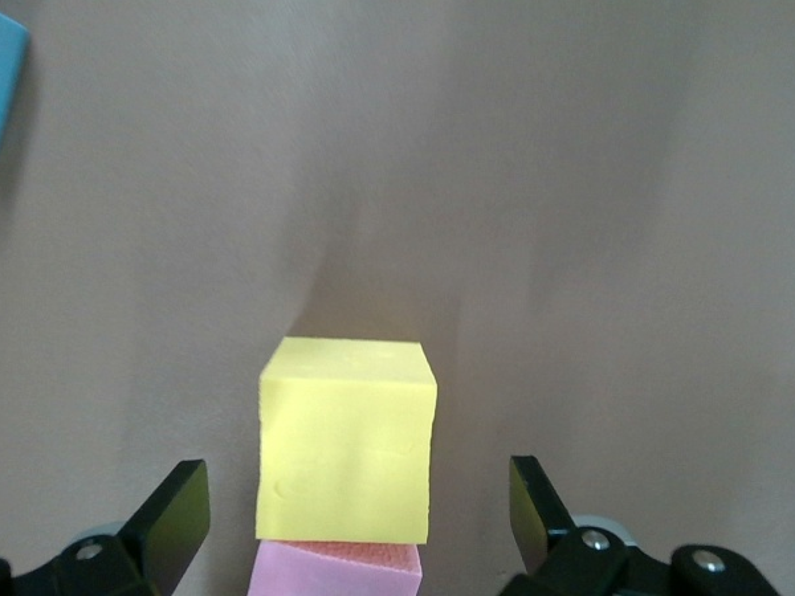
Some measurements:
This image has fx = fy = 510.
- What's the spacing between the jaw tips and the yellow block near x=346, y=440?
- Approx. 1.5 centimeters.
